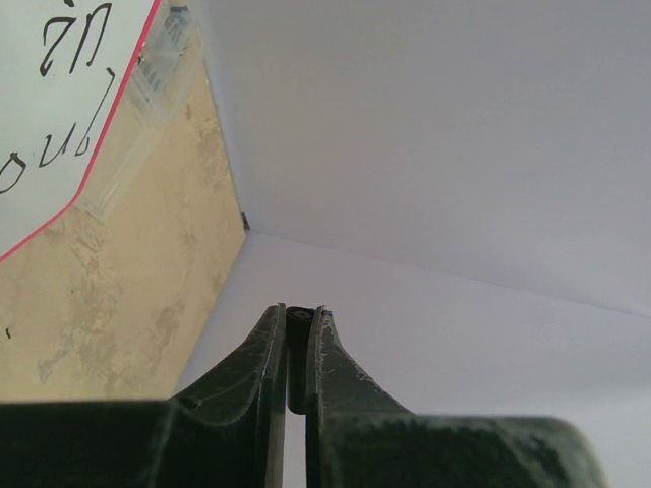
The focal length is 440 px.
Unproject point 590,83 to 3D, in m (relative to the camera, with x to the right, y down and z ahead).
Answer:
(0.331, -0.200, 0.544)

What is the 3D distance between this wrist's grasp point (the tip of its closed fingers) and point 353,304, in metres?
0.794

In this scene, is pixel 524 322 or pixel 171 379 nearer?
pixel 171 379

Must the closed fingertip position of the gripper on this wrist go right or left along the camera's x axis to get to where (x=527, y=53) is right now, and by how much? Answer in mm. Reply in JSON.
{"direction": "right", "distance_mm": 257}

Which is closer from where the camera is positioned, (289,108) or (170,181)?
(170,181)

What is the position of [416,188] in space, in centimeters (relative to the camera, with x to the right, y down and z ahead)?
(16.1, -9.8, 77.7)

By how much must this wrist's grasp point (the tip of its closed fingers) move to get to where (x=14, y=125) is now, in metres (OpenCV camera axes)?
(-0.161, -0.090, 0.088)

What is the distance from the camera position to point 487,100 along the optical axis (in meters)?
0.603

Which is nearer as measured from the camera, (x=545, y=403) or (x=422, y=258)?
(x=545, y=403)

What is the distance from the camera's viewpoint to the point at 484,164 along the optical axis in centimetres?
68.9

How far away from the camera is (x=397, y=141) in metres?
0.706

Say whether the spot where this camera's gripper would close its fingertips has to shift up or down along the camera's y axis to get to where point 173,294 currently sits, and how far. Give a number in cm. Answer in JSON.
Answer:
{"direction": "down", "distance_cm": 5.8}

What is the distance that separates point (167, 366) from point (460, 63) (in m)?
0.663

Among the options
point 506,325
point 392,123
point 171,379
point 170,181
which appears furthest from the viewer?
point 506,325

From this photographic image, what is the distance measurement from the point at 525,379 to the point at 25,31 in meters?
0.898

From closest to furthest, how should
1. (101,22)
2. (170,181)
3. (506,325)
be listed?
(101,22) < (170,181) < (506,325)

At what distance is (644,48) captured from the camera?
49.5cm

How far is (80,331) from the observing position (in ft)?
1.678

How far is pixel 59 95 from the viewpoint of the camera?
0.838ft

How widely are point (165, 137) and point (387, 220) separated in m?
0.447

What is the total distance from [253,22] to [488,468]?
675mm

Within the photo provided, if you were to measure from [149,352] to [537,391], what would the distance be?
2.307 feet

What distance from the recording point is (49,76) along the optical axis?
232 mm

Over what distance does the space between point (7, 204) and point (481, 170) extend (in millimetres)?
626

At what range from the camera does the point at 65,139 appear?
30.5cm

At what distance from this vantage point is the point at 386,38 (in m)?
0.576

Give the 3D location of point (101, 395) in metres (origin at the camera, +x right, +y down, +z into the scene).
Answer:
(-0.302, 0.205, 0.581)
